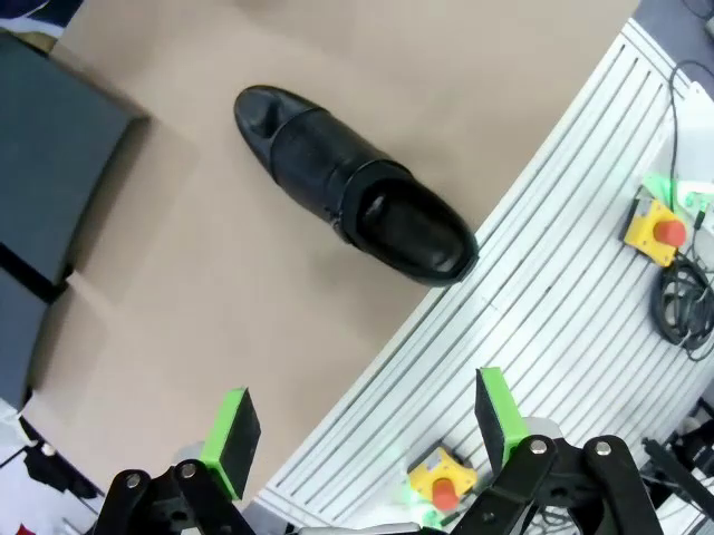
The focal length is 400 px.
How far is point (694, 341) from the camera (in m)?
0.509
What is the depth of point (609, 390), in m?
0.574
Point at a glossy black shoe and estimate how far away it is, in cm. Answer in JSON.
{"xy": [343, 178], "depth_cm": 31.4}
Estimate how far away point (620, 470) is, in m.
0.077
